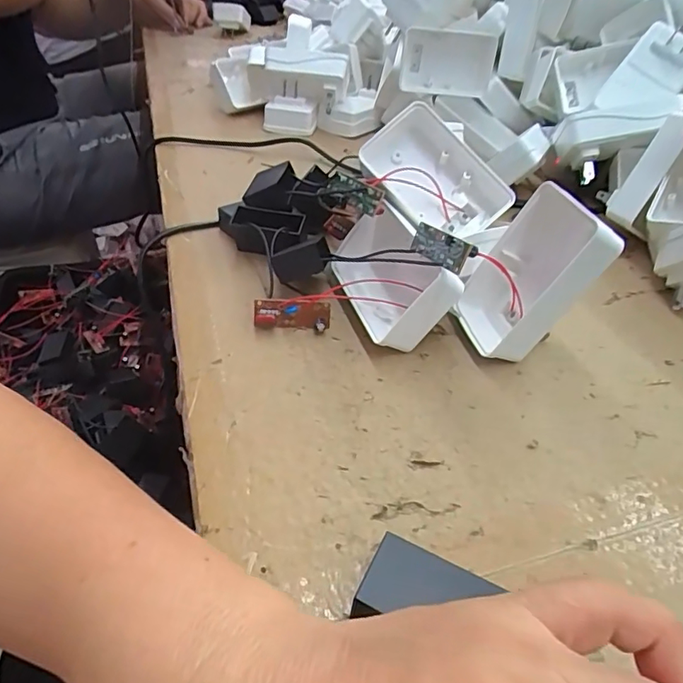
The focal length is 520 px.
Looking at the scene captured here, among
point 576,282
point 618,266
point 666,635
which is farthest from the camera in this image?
point 618,266

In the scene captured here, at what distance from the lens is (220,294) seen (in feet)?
1.099

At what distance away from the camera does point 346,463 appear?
0.236m

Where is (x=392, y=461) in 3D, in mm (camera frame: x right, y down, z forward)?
(24, 55, 239)

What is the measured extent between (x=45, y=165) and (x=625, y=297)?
34.54 inches

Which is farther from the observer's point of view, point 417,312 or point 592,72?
point 592,72

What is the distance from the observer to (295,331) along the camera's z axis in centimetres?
30.8

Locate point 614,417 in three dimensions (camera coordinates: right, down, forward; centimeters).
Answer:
(14.1, 3.9, 26.8)

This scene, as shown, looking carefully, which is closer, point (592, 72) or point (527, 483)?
point (527, 483)

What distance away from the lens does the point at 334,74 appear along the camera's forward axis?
0.549 m

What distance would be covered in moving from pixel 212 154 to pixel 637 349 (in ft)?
1.411

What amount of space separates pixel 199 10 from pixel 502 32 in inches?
28.56

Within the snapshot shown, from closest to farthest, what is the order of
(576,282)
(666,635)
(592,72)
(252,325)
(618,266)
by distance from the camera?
(666,635) < (576,282) < (252,325) < (618,266) < (592,72)

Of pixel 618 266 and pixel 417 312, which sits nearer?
pixel 417 312

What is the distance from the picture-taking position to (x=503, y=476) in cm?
23.6

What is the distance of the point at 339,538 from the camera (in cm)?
20.9

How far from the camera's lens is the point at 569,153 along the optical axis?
0.433m

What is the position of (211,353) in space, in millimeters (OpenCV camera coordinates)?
(-72, 7, 286)

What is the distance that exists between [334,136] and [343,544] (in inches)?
18.95

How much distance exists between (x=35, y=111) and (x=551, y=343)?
0.977 m

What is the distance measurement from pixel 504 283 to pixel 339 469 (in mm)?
153

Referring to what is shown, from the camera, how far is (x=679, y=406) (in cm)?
27.8

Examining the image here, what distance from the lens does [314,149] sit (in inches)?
20.21
